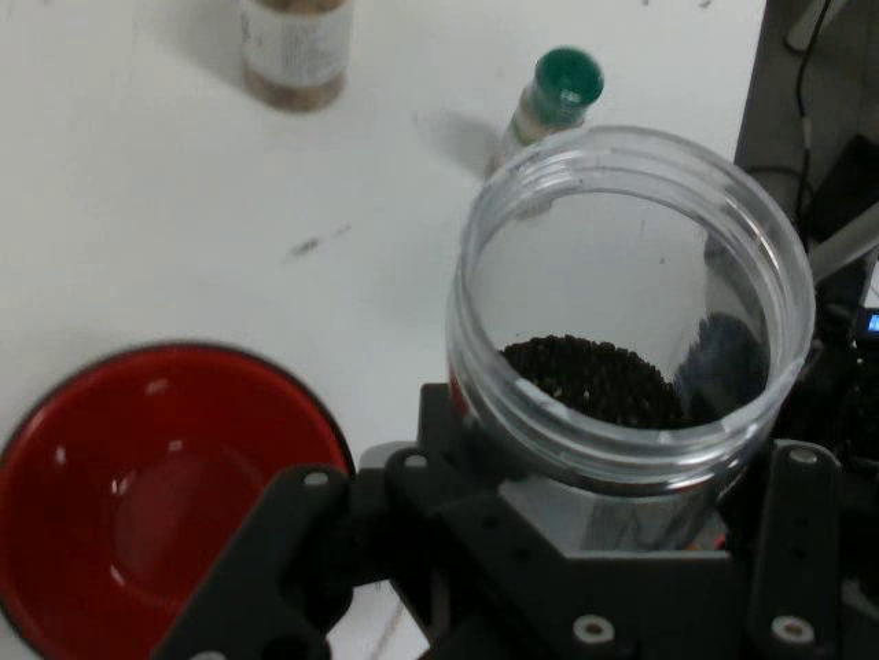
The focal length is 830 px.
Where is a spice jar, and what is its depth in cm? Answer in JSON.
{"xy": [291, 52], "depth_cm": 45.8}
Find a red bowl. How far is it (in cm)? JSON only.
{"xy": [153, 481], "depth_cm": 41.5}
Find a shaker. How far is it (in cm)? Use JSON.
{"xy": [556, 94], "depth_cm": 42.9}
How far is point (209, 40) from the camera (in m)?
0.52
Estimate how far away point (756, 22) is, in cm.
60.7
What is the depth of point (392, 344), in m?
0.47
